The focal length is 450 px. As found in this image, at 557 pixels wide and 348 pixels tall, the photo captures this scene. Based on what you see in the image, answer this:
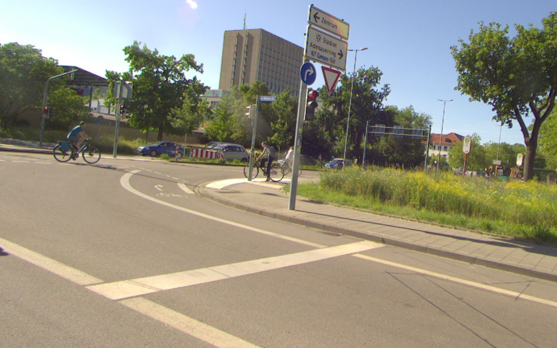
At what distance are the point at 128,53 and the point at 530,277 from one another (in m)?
52.9

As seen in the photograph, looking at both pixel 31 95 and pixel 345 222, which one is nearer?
pixel 345 222

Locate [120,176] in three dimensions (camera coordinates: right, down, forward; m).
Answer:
(-5.48, 0.08, 17.07)

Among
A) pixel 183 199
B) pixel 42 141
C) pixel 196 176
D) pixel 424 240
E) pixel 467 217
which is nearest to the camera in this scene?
pixel 424 240

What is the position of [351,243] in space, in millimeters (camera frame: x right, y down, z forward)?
(1462, 1340, 8993)

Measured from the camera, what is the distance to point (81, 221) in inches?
335

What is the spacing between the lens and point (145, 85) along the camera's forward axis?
2114 inches

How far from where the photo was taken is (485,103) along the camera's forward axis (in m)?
24.3

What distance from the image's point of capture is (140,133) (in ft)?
219

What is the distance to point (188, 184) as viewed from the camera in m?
17.0

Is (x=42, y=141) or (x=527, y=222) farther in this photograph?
(x=42, y=141)

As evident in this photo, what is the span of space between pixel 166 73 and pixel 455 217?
5067 cm

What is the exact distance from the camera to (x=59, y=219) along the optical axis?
8439mm

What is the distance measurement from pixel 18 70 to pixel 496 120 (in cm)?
3875

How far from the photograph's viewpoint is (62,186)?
1297 centimetres

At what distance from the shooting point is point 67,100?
4857cm

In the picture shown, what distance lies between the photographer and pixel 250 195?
15.0 metres

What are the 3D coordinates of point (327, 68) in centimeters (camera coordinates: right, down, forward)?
(135, -277, 1232)

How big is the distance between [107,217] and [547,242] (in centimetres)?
964

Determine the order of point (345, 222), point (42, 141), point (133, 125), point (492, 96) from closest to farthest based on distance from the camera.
point (345, 222)
point (492, 96)
point (42, 141)
point (133, 125)

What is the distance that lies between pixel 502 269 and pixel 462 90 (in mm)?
18916

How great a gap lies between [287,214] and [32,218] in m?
5.38

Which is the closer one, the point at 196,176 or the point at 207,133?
the point at 196,176
